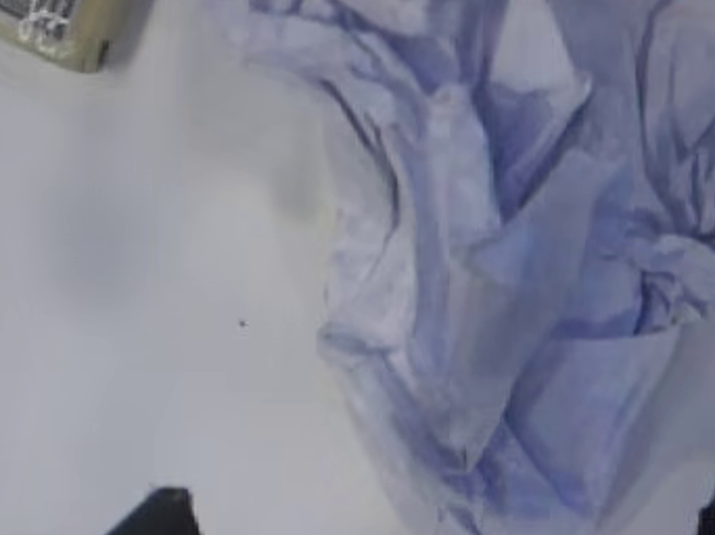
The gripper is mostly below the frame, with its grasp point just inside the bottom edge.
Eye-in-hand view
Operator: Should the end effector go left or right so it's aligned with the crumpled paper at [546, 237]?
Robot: right
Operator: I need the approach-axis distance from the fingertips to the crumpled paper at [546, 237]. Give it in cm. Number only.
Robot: 2.5
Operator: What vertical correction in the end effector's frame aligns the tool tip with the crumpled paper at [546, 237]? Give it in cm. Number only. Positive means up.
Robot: 2.6
